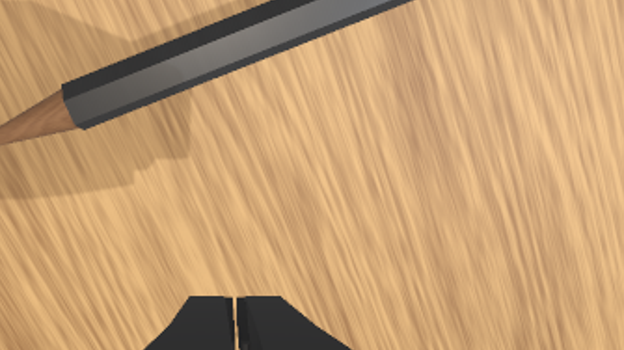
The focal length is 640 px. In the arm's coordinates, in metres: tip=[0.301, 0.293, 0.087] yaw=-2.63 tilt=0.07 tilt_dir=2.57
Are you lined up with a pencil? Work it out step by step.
Pencil: at (278, 25)
Going straight down, the gripper lands at: (220, 203)
Offset right in the picture ≈ 0.011 m
Offset up in the picture ≈ 0.043 m
Picture right, in the arm's axes = (cos(yaw), sin(yaw)) = (cos(-2.63), sin(-2.63)) = (-0.872, -0.490)
Picture up, in the arm's axes = (-sin(yaw), cos(yaw)) = (0.490, -0.872)
Move = offset right × picture right + offset up × picture up = 0.011 × (-0.872, -0.490) + 0.043 × (0.490, -0.872) = (0.011, -0.043) m
New position = tip + move = (0.301, 0.293) + (0.011, -0.043) = (0.312, 0.250) m
Length of the move = √(0.011² + (-0.043)²) = 0.044 m
Lined up (within 0.02 m)? 0.044 ≥ 0.02, so no
